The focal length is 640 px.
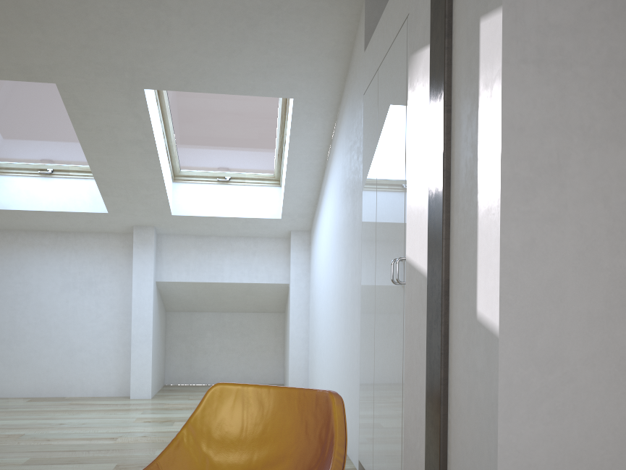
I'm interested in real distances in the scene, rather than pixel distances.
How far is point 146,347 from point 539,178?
18.7ft

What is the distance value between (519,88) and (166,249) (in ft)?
18.9

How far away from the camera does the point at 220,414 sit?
2255mm

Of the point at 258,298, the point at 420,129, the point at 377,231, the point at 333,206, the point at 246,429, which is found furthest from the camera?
the point at 258,298

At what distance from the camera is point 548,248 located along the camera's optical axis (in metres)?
1.29

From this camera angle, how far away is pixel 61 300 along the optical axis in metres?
6.57

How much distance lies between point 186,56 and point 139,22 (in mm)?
379

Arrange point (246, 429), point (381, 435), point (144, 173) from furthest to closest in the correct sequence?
point (144, 173) > point (381, 435) > point (246, 429)

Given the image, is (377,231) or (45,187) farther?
(45,187)

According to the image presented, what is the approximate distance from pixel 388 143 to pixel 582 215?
1.90 m

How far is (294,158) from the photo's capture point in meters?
5.52

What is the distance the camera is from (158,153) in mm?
5429

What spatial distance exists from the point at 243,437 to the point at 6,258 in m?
5.17

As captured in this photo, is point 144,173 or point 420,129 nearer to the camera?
point 420,129

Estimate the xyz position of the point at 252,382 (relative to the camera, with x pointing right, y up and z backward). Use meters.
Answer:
(-0.71, -1.73, -7.49)

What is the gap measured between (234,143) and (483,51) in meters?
4.71

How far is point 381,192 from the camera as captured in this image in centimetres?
327

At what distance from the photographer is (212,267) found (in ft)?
22.1

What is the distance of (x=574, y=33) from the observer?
1.34 m

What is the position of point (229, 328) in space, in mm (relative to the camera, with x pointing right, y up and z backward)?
(-980, -1094, -7530)

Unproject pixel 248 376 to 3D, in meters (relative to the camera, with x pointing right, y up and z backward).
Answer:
(-0.76, -1.66, -7.50)

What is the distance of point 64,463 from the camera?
3.91 metres

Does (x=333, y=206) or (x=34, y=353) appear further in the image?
(x=34, y=353)
